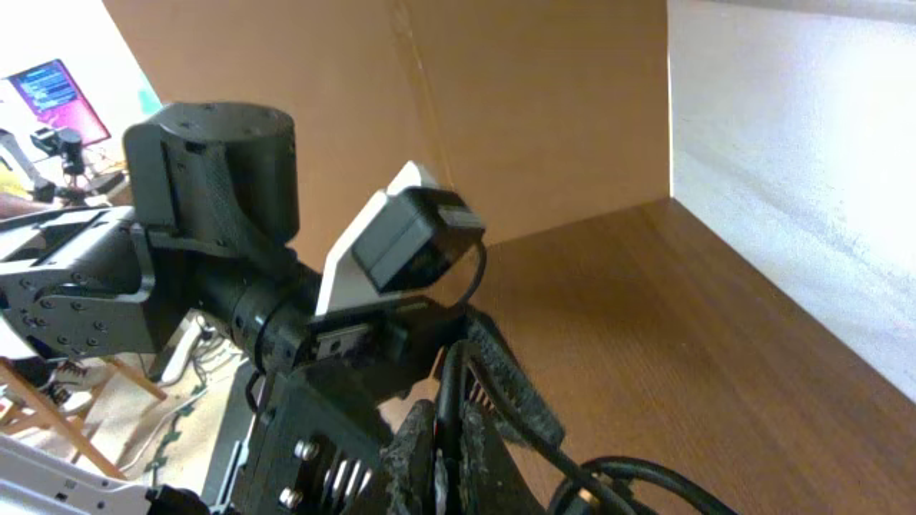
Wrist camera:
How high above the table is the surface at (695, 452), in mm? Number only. 0
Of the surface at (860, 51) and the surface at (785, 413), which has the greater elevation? surface at (860, 51)
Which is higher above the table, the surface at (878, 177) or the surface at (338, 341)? surface at (338, 341)
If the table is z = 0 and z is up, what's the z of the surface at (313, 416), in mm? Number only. 396
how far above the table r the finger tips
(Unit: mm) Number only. 429
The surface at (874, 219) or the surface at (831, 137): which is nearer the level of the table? surface at (874, 219)
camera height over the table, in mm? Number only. 509
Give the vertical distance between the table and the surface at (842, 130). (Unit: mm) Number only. 251
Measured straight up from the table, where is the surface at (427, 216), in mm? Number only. 427
